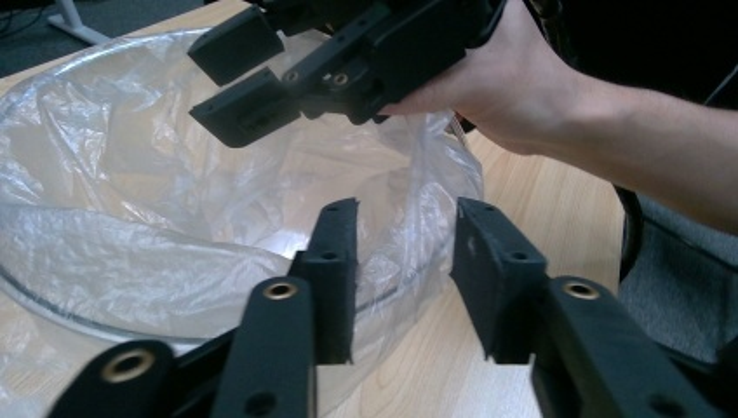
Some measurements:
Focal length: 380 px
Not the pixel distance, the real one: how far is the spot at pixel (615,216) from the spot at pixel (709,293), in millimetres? Straight-line distance, the spot at pixel (615,216) to the spot at pixel (709,293): 1120 millimetres.
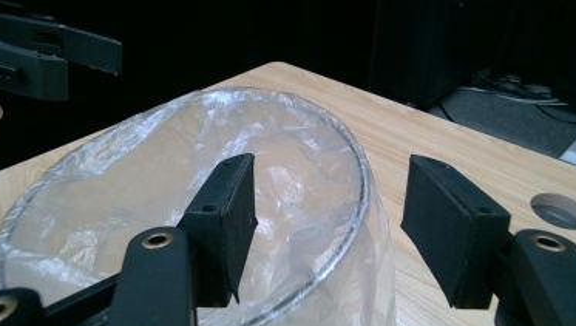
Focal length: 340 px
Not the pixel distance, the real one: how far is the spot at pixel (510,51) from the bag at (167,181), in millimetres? Straight-line distance, the spot at pixel (510,51) to the bag at (167,181): 2104 millimetres.
